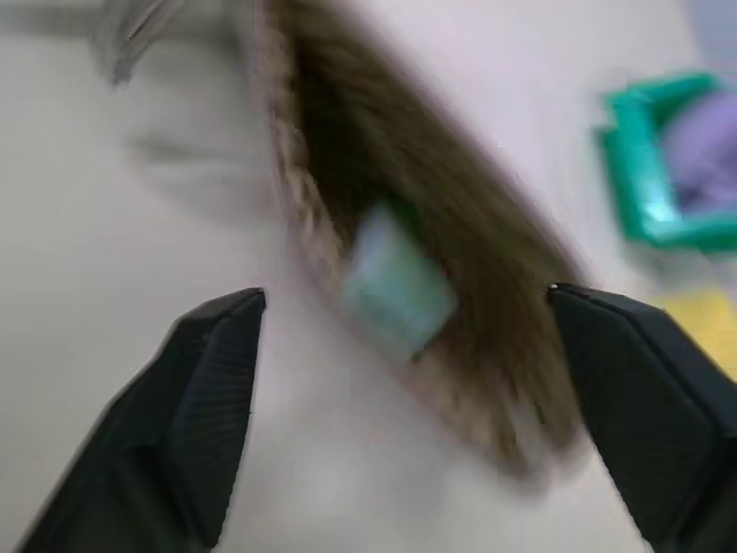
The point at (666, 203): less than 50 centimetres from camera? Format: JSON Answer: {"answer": true}
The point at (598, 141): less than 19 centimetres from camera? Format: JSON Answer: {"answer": false}
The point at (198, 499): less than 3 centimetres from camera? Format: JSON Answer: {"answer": false}
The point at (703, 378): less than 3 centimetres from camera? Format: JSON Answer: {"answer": false}
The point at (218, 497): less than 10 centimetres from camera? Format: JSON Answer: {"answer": true}
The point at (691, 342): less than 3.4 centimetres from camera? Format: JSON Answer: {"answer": false}
